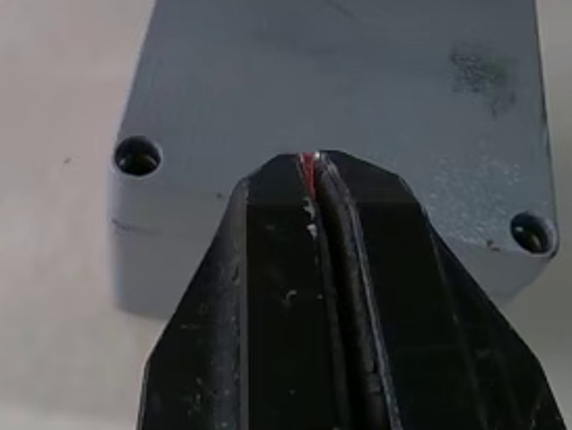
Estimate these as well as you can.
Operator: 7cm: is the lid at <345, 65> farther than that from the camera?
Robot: yes
